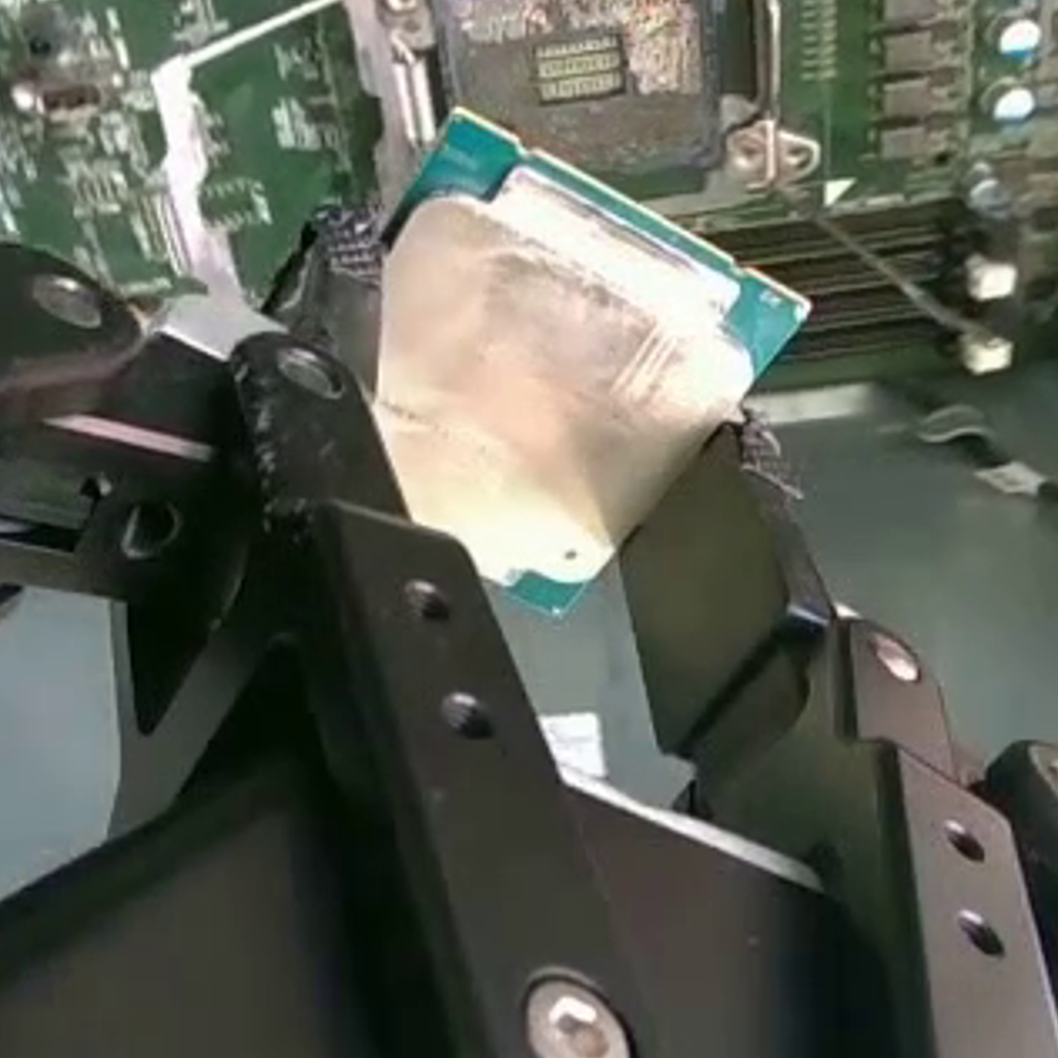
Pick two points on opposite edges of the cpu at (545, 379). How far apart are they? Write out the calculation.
True size ≈ 4.0 cm
Edges: (379, 285), (684, 459)
Apparent size = √((684 − 379)² + (459 − 285)²) = 351 px
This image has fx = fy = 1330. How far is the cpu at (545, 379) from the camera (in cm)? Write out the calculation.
Depth = focal length × true size ÷ apparent size = 1330 × 4.0 ÷ 351 = 15.2 cm
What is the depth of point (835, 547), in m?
0.295
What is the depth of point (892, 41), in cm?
27.9
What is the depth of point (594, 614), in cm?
28.5
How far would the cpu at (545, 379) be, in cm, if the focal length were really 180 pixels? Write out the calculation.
Depth = focal length × true size ÷ apparent size = 180 × 4.0 ÷ 351 = 2.1 cm
